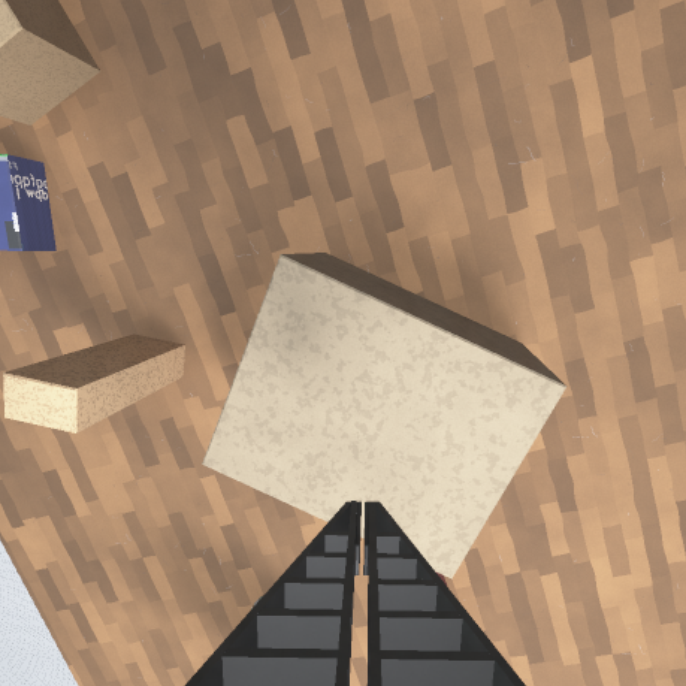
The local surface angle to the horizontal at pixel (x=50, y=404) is 0 deg.
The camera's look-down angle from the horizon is 74 deg.
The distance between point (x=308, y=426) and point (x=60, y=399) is 11 cm.
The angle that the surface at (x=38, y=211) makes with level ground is 90 deg.
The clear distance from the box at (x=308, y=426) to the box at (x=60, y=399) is 5 cm.
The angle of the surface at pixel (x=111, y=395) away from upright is 0 deg.
